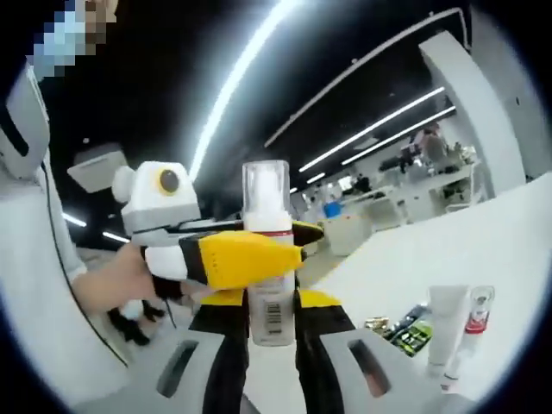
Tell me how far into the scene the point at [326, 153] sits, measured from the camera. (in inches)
It's 187.4 inches away.
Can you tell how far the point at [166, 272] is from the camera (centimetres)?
9.6 centimetres, roughly.
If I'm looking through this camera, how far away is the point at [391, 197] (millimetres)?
About 1697 millimetres from the camera.
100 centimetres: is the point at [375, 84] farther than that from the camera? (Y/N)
Y.
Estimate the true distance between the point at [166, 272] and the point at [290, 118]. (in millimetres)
Estimated: 3471 millimetres.
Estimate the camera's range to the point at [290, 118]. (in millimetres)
The camera is 3093 millimetres from the point at [290, 118].
